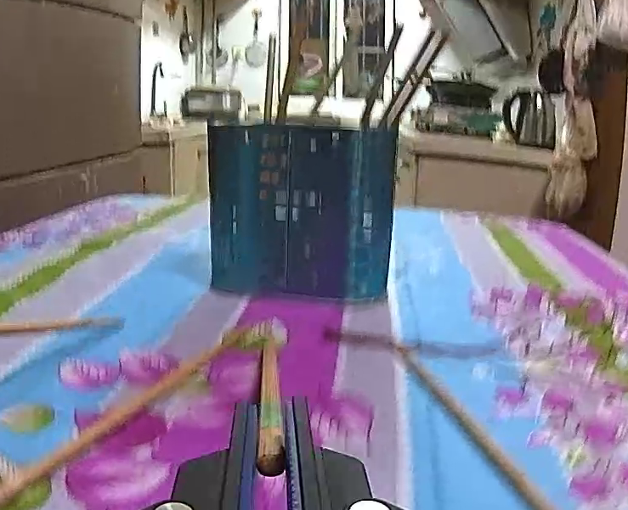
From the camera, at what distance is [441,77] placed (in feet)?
7.175

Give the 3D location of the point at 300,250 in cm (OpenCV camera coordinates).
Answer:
(-1.0, -0.3, 39.9)

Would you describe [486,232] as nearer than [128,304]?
No

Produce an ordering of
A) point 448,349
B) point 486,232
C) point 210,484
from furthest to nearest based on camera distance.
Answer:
1. point 486,232
2. point 448,349
3. point 210,484

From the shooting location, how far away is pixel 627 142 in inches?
49.01

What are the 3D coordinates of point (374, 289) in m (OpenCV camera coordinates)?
(0.048, 0.027, 0.411)

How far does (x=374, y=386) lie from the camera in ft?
0.931

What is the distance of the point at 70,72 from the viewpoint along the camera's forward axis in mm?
953

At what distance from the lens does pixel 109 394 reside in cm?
26.1

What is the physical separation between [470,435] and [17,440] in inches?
8.63

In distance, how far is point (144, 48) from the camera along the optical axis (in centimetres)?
253.1

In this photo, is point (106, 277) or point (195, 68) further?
point (195, 68)

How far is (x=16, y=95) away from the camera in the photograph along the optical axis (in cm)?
80.9

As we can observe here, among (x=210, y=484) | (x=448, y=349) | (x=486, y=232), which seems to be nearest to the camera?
(x=210, y=484)

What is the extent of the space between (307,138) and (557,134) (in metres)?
1.538

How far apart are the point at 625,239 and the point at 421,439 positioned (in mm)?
1378

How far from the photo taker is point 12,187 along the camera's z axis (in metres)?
0.833

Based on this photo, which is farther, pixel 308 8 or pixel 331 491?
pixel 308 8

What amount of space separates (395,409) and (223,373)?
99mm

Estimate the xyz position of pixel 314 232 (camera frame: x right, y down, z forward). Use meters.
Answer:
(0.000, -0.017, 0.394)

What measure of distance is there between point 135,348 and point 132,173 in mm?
1042

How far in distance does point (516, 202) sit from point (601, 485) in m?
1.534

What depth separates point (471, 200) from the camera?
1627 millimetres
